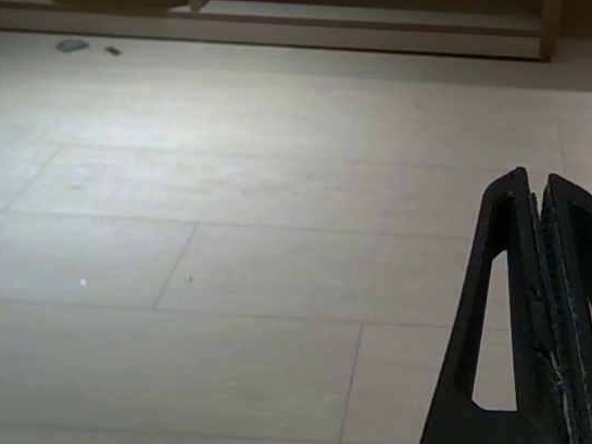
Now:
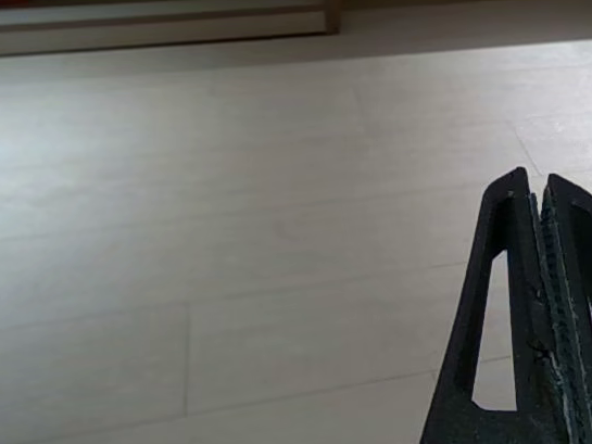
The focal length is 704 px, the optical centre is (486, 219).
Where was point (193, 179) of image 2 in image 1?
[387, 193]
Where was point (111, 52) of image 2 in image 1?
[333, 52]
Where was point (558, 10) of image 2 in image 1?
out of view
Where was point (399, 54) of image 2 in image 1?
out of view
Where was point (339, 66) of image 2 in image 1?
[545, 97]
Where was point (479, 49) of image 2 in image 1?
out of view
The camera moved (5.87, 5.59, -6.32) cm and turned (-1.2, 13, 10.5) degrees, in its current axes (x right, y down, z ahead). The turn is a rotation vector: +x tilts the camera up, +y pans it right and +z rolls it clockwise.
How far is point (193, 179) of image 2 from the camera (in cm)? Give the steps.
Match in image 1: (387, 193)
Lens distortion: small
With the camera's turn undone = (387, 193) rotated by (1.2, -13, -10.5) degrees = (212, 211)
Parallax in y = 211 − 179 = 32 px
Pixels from centre = 211 − 219 = -8 px
Depth = (focal length × move down − pixels from centre × move ahead) / parallax = (704 × 5.59 − (-8) × (-6.32)) / 32 = (3935.36 − 50.56) / 32 = 3884.8 / 32 = 121.4 cm
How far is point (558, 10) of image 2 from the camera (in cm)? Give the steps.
Match in image 1: out of view, so can't triangulate
Depth by eye ≈ 185.2 cm
